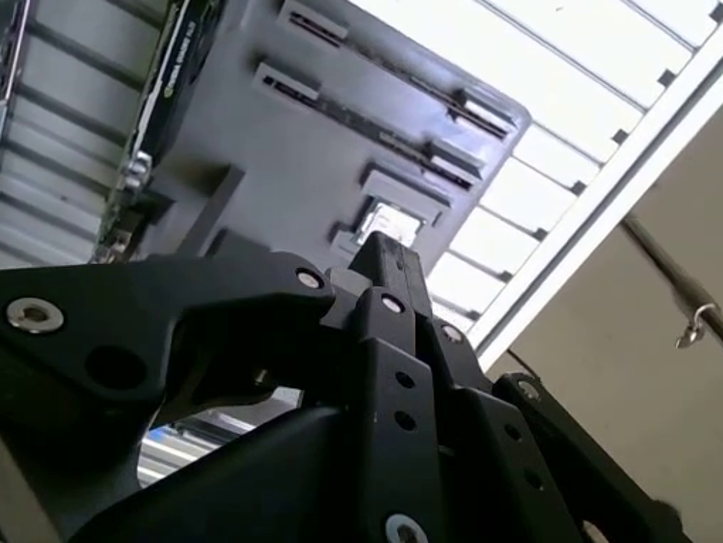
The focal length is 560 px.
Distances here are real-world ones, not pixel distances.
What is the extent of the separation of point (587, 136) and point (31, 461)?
355mm

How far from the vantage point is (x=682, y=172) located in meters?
1.19

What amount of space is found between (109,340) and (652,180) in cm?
37.5

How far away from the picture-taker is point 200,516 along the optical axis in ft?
0.20

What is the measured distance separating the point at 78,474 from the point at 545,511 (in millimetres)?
60

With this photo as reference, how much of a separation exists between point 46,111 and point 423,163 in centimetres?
23.5

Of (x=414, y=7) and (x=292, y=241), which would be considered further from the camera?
(x=292, y=241)

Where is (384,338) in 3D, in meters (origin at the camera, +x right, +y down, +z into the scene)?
(0.004, 0.013, 0.106)

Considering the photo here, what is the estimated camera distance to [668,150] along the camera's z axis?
0.36m

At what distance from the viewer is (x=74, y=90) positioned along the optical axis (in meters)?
0.34

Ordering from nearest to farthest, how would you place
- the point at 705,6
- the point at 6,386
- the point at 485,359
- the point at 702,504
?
the point at 6,386, the point at 705,6, the point at 485,359, the point at 702,504

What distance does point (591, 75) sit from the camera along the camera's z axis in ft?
1.09

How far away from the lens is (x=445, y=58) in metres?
0.33

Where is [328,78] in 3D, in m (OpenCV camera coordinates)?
(-0.019, -0.112, 0.327)

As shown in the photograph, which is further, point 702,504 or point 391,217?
point 702,504

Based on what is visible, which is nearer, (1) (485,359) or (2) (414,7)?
(2) (414,7)

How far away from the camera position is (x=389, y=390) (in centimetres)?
8.7

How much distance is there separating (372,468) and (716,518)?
87.87 inches

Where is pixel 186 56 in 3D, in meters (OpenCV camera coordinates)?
(-0.080, -0.098, 0.257)

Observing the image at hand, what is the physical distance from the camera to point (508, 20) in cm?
31.7

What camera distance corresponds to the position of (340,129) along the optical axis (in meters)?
0.34

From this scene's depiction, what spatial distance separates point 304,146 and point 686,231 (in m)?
1.20

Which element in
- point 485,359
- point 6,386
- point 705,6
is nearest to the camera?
point 6,386
